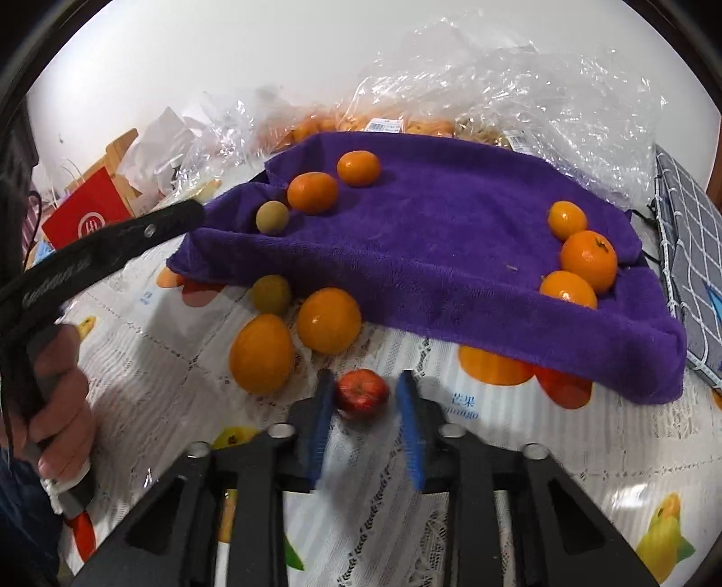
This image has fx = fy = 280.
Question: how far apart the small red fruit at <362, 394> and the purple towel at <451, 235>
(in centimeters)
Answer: 13.2 centimetres.

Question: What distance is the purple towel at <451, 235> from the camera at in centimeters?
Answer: 18.7 centimetres.

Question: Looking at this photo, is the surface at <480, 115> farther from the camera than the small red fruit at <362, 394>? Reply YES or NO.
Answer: YES.

